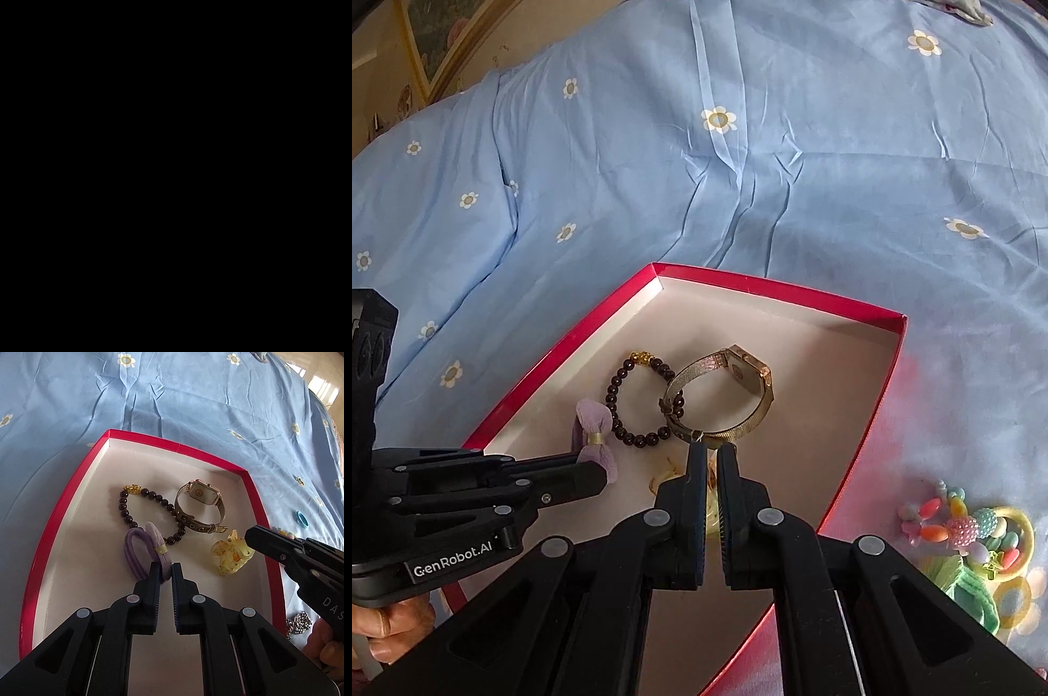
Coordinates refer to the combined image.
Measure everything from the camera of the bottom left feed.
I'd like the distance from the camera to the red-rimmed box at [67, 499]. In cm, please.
about 11.5 centimeters
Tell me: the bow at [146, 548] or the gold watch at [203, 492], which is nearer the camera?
the bow
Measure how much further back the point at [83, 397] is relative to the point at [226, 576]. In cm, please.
about 8.9 centimeters
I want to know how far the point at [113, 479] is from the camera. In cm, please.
about 16.7 centimeters
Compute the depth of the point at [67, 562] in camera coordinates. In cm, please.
about 10.9 centimeters
